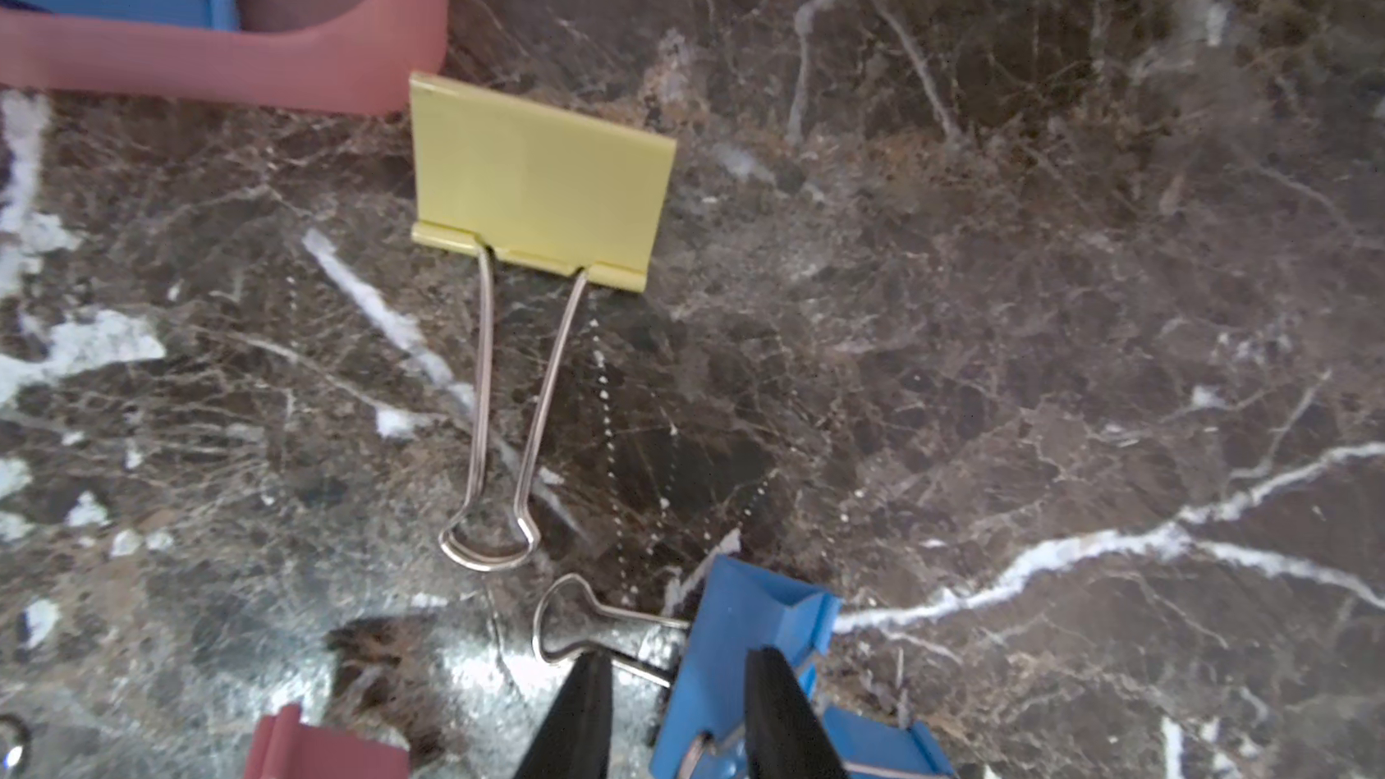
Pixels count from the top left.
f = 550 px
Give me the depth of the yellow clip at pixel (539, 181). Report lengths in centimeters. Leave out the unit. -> 11.2
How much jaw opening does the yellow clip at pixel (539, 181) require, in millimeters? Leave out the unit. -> 31
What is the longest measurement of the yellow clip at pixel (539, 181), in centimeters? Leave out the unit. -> 5.0
